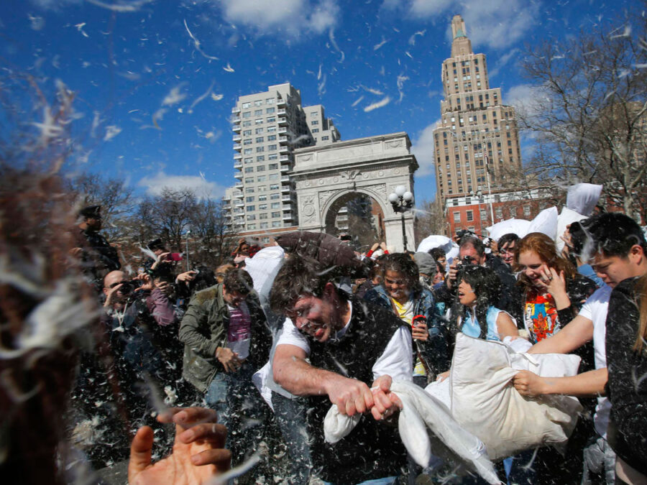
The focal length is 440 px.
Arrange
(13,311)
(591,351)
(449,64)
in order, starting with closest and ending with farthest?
(13,311) < (591,351) < (449,64)

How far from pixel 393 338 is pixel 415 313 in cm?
217

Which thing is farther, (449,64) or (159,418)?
(449,64)

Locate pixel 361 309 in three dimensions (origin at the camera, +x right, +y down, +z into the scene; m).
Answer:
(0.19, 0.32, 2.11)

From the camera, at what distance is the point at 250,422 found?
12.9 ft

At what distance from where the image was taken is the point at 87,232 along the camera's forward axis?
287 centimetres

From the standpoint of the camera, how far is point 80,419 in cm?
364

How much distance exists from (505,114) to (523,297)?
19.2 metres

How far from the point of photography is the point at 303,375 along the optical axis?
1802mm

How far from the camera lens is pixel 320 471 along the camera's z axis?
6.62 ft

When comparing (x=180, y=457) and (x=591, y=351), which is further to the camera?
(x=591, y=351)

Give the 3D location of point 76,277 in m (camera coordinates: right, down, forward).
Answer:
(-0.41, 0.06, 0.77)

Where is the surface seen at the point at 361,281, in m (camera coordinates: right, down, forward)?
(0.63, 0.63, 7.04)

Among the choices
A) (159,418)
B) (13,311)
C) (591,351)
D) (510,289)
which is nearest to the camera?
(13,311)

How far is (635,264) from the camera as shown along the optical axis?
2.19 metres

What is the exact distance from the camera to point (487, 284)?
3499mm

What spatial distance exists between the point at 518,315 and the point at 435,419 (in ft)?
7.96

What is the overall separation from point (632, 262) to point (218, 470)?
222 cm

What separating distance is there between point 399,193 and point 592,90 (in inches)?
329

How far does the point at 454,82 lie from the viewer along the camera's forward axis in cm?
6409

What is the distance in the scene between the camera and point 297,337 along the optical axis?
2.10 m

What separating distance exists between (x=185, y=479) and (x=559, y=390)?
160 centimetres

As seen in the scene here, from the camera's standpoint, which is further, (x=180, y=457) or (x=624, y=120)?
(x=624, y=120)
